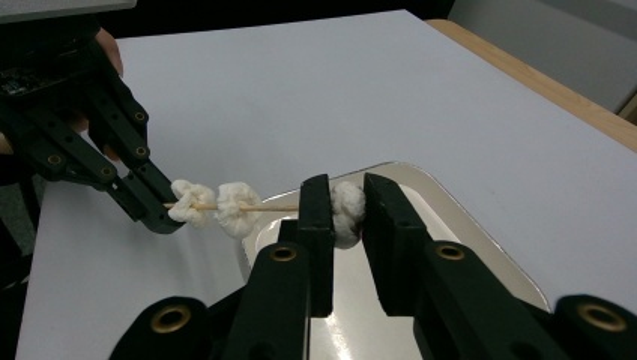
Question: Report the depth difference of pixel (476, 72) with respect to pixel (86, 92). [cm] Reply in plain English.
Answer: 24.0 cm more distance.

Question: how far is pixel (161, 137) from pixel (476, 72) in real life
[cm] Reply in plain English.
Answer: Close to 37.5 cm.

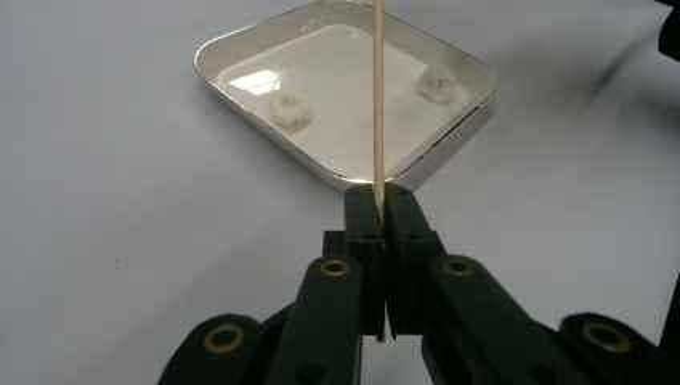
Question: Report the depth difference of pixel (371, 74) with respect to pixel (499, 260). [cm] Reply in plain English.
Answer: 7.9 cm more distance.

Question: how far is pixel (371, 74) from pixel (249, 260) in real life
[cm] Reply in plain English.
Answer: Close to 15.6 cm.

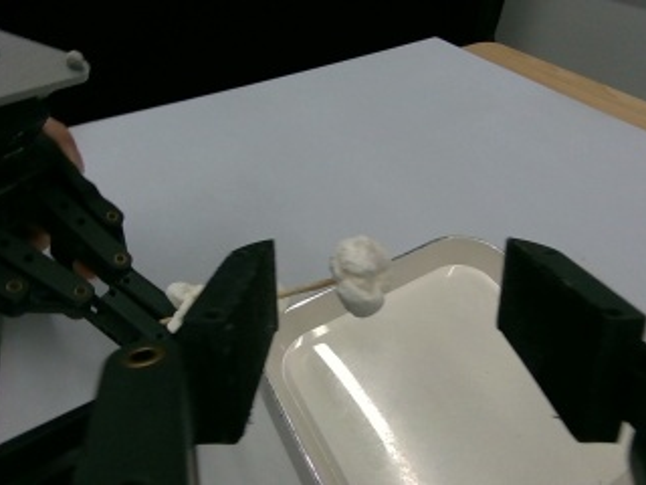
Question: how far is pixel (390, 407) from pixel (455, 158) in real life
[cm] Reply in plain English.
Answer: Close to 22.6 cm.

